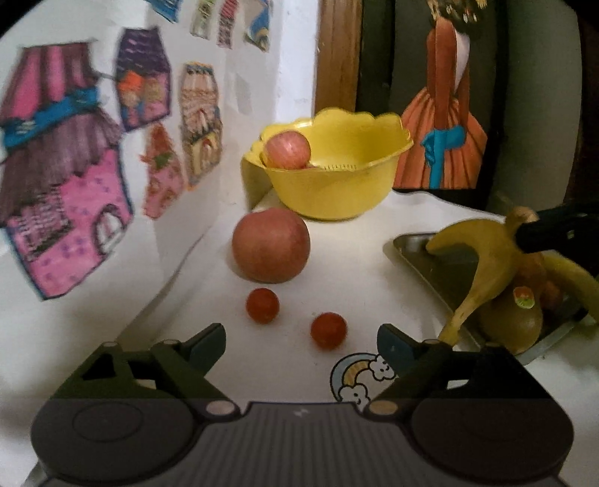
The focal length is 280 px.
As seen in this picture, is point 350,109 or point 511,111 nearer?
point 350,109

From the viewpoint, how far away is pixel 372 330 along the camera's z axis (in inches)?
7.86

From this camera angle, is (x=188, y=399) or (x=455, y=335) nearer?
(x=188, y=399)

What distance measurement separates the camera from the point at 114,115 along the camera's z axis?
104mm

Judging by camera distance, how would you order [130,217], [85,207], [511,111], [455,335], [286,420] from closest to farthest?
[286,420]
[85,207]
[130,217]
[455,335]
[511,111]

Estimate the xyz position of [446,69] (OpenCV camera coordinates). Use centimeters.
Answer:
(48.5, -63.7, 66.9)

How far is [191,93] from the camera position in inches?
6.82

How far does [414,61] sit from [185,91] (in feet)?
2.55

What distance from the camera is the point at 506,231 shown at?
0.15 m

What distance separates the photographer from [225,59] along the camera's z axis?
0.22m

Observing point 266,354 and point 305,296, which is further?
point 305,296

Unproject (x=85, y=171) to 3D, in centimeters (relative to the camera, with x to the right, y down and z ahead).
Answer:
(-10.1, -4.2, 9.5)

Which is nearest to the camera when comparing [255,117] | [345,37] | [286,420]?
[286,420]

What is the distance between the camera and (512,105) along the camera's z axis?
0.99 meters

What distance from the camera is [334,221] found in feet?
1.21

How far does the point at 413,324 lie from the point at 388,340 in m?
0.09

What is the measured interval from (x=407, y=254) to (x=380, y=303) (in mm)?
84

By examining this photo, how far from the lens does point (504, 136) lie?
0.94 m

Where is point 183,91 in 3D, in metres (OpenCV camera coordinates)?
(-0.086, -0.122, 0.162)

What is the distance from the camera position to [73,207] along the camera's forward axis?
0.303ft

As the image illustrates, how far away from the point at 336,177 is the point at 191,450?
278 millimetres

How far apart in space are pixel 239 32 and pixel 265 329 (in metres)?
0.31
